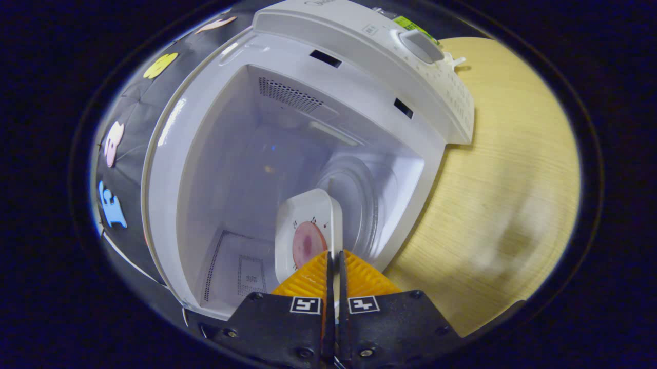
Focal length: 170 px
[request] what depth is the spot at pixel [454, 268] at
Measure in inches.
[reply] approximately 4.4 inches
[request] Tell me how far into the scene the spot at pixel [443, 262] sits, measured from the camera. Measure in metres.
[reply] approximately 0.126 metres
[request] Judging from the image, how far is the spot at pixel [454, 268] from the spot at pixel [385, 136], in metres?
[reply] approximately 0.165 metres
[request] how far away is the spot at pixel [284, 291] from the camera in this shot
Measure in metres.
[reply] approximately 0.074 metres
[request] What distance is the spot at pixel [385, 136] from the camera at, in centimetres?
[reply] approximately 12.9 centimetres
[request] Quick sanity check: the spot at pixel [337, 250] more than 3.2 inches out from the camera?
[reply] yes
